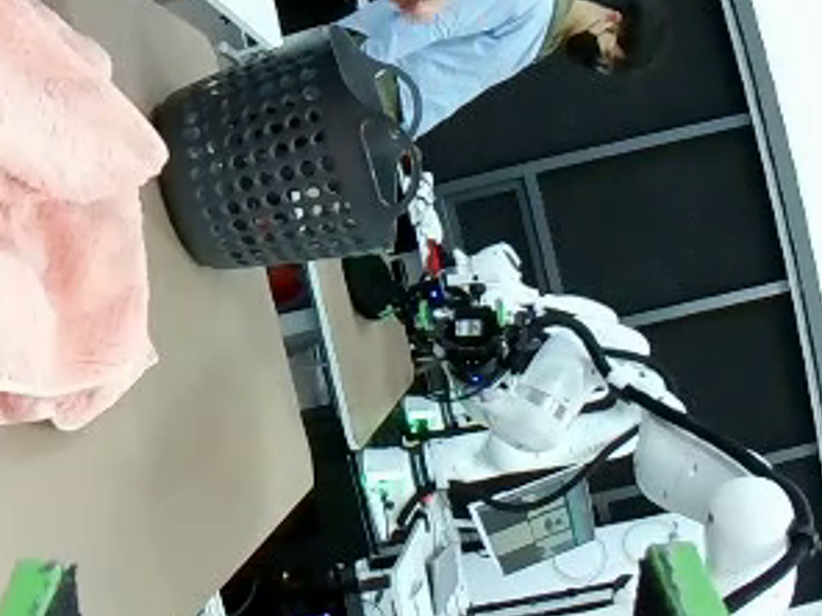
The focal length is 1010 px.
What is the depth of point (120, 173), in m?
0.694
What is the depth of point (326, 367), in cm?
214.8
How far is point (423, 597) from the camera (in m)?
2.371
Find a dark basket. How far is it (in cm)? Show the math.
Position in the image: (290, 148)
Opposite edges: (282, 49), (300, 262)
Size in the image = √((300 - 282)² + (262 - 49)²) = 214 px
Actual size ≈ 21.1 cm
Distance = focal length × actual size / size in the image = 1010 × 21.1 / 214 = 99.6 cm
